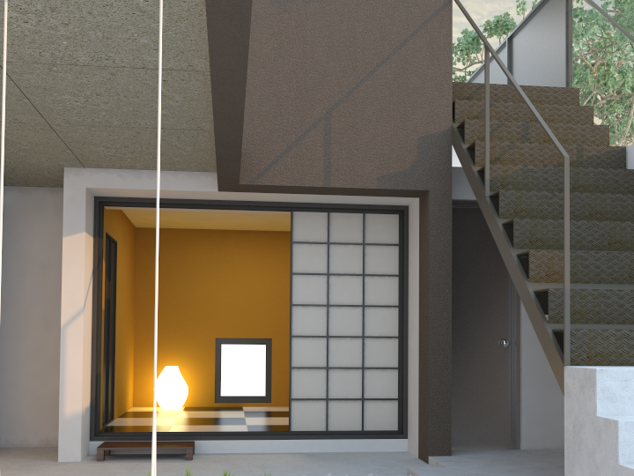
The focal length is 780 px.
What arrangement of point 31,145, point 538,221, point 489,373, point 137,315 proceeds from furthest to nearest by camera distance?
point 137,315
point 489,373
point 31,145
point 538,221

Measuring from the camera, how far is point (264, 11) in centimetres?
591

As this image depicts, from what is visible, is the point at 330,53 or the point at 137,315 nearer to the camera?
the point at 330,53

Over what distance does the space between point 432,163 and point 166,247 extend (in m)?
4.14

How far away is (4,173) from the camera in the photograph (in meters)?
6.13

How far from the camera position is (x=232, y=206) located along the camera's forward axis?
21.2ft

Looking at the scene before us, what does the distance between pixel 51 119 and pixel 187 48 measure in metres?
1.49

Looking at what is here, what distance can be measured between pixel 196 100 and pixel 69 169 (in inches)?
81.5

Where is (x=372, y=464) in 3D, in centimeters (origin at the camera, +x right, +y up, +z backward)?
(41, -166, -557)

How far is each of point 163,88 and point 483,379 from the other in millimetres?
3539

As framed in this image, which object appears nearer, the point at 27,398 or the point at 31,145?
the point at 31,145

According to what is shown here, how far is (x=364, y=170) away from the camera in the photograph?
5.84 meters

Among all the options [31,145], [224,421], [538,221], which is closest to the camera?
[538,221]

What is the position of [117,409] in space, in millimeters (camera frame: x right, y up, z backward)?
(-1963, -1682, -7542)

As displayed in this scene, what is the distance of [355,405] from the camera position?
638cm

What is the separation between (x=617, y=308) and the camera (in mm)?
4130

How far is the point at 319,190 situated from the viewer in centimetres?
594

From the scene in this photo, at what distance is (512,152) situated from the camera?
5492 millimetres

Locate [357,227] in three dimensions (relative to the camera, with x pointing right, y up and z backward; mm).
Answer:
(337, 82, -6581)

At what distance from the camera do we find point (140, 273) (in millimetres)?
8974

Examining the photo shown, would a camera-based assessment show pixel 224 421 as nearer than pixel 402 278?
No

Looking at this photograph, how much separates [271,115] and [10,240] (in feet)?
8.34

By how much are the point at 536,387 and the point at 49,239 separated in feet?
13.8
